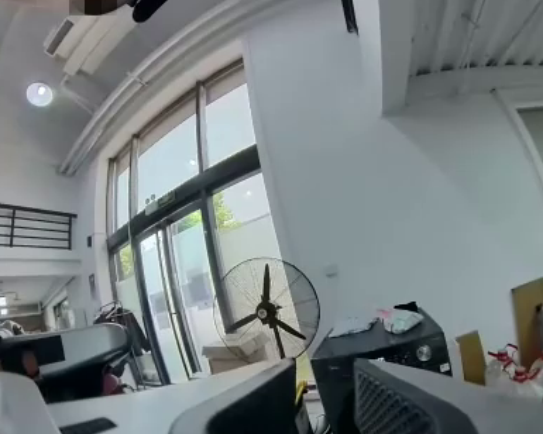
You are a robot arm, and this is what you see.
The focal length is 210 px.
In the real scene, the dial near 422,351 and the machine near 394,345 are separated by twelve centimetres, point to point.
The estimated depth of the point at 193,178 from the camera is two hundred ninety-five centimetres.
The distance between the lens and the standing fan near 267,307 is one hundred forty-eight centimetres.
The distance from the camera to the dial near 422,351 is fifty-nine centimetres.
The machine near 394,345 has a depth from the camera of sixty-five centimetres.
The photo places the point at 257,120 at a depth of two hundred twenty-six centimetres.
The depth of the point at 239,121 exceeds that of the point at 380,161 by one hundred twenty-six centimetres.
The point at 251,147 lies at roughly two hundred fifty-nine centimetres from the camera.
